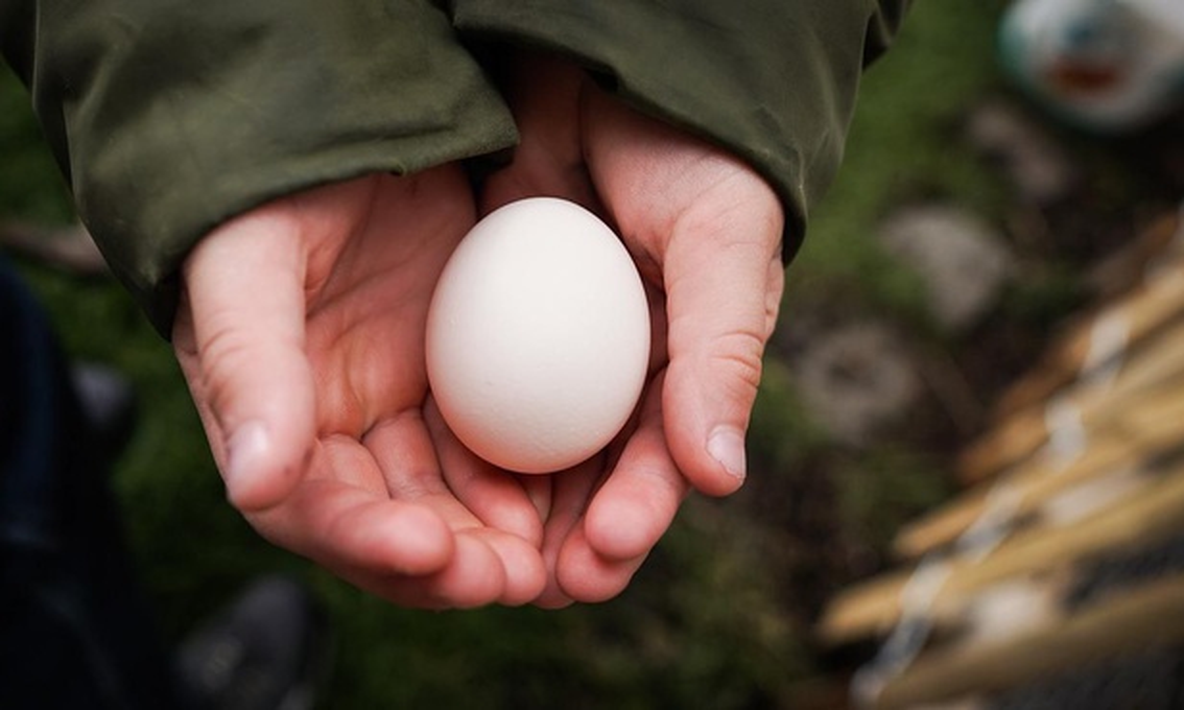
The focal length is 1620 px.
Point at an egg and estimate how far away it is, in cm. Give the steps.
Location: (538, 336)
Opposite edges: (526, 473), (549, 198)
Apparent size = √((549 − 526)² + (473 − 198)²) = 276 px
Real size ≈ 5.5 cm
Distance = focal length × real size / apparent size = 1620 × 5.5 / 276 = 32.3 cm
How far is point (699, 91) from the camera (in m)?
0.320
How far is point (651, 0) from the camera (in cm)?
32.3
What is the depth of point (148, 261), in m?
0.292
